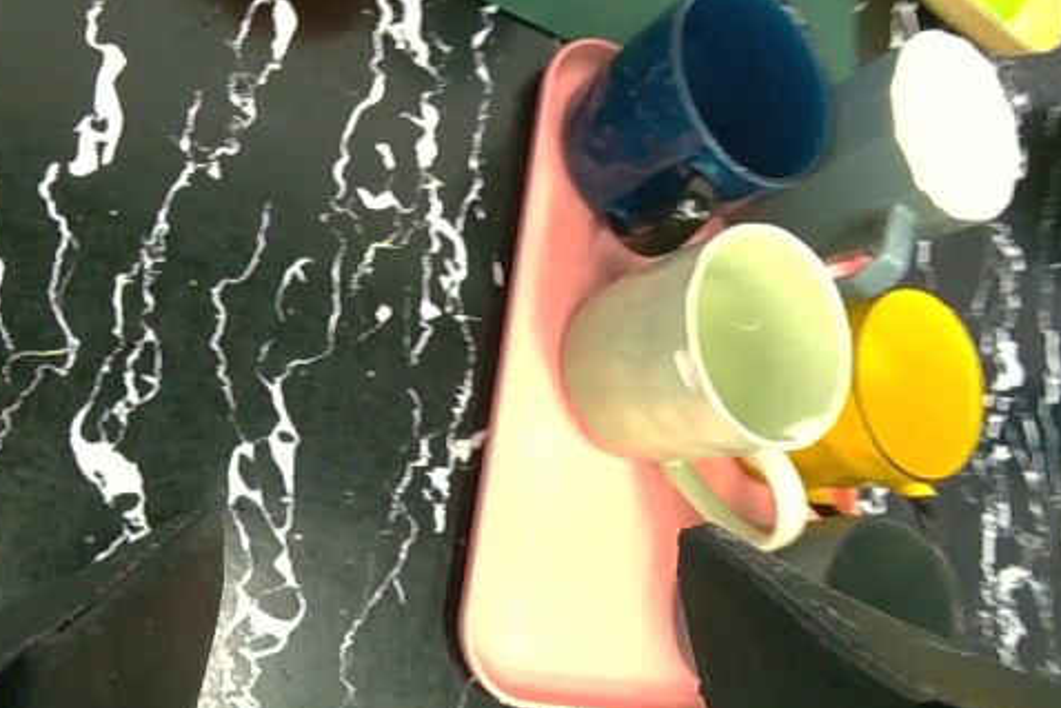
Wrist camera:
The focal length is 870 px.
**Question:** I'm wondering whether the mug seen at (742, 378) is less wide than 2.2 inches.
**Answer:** no

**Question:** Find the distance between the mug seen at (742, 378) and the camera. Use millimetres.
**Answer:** The camera sees the mug seen at (742, 378) at a depth of 364 millimetres.

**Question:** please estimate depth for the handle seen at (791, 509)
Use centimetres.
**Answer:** The camera sees the handle seen at (791, 509) at a depth of 33.5 centimetres.

